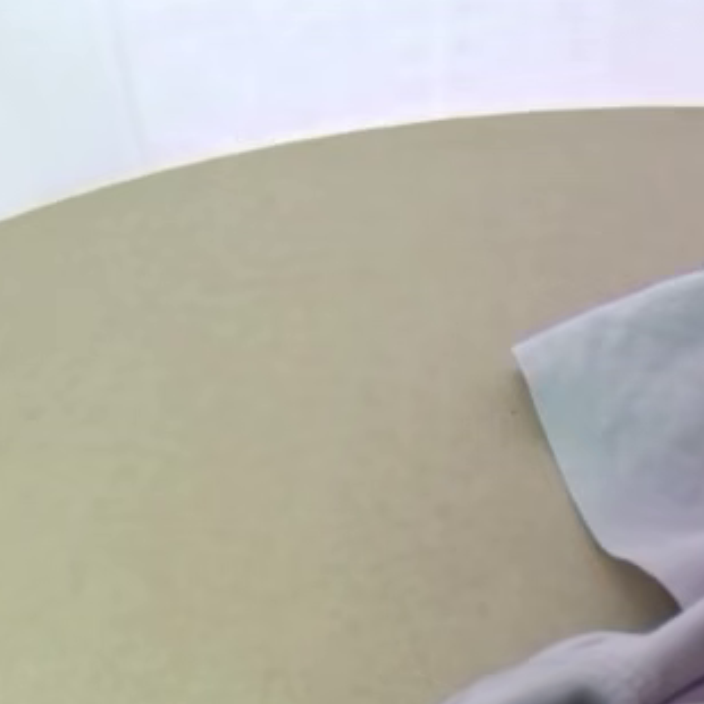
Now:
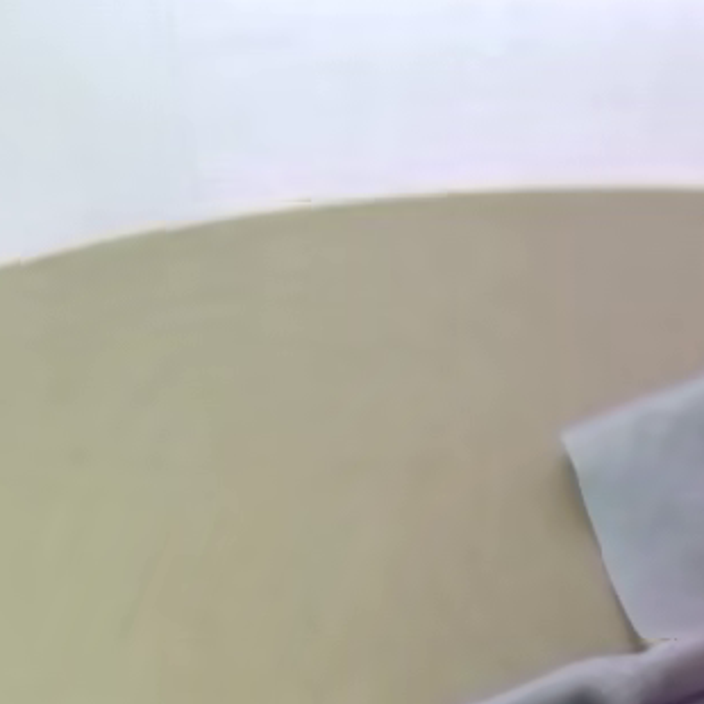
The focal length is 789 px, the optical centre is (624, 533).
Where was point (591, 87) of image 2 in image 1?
[532, 14]
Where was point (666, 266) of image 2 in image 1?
[616, 184]
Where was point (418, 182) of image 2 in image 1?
[362, 121]
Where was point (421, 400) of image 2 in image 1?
[369, 327]
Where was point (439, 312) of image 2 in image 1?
[385, 241]
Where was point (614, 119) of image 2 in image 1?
[557, 45]
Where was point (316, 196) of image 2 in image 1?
[260, 143]
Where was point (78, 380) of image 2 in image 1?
[28, 341]
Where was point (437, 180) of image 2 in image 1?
[381, 117]
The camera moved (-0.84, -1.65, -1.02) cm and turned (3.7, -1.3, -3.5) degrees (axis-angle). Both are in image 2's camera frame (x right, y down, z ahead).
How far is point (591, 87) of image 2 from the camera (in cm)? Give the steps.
Same point in image 1: (532, 14)
Lens distortion: too large to triangulate
Depth by eye ≈ 44.9 cm
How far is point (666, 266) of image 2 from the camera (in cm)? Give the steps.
Same point in image 1: (616, 184)
Lens distortion: too large to triangulate
Depth by eye ≈ 43.9 cm
